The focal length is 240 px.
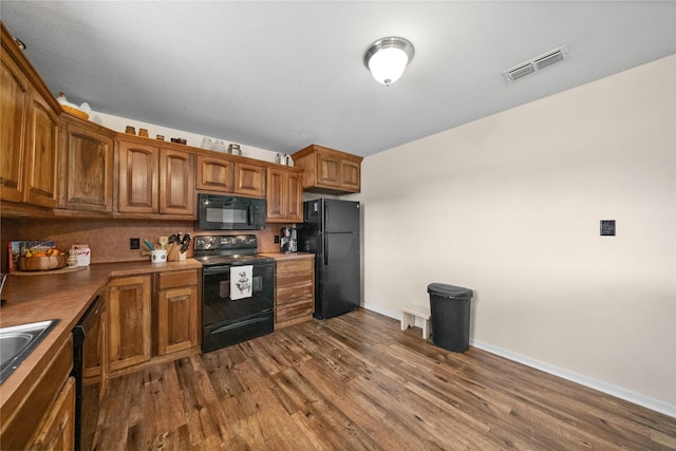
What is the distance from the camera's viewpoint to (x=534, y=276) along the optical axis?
7.33 feet

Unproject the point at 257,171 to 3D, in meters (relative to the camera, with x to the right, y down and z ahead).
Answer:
(-1.04, -0.69, 3.09)

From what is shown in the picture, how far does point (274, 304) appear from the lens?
9.59 ft

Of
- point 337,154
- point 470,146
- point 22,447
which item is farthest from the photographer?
point 337,154

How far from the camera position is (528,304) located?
2268mm

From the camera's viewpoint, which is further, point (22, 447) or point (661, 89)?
point (661, 89)

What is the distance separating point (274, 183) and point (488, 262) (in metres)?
2.73

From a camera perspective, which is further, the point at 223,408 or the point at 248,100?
the point at 248,100

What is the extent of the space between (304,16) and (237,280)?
7.61ft

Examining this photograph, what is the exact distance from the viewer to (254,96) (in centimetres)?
214

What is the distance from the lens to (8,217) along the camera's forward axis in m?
1.87

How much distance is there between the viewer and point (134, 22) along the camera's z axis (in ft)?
4.49

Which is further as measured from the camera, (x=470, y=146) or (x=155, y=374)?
(x=470, y=146)

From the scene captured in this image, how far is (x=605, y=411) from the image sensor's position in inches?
66.5

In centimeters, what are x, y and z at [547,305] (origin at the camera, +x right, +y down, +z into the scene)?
(189, 72, 216)

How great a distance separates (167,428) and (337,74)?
269cm

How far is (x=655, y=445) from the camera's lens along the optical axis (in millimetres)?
1429

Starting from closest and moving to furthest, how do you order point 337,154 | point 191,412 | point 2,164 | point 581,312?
point 2,164, point 191,412, point 581,312, point 337,154

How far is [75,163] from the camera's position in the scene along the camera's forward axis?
74.2 inches

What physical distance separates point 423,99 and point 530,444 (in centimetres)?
261

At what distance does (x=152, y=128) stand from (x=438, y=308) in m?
3.73

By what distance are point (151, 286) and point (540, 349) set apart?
3564 mm

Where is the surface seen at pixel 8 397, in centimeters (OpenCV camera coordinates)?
(-80, 42, 58)
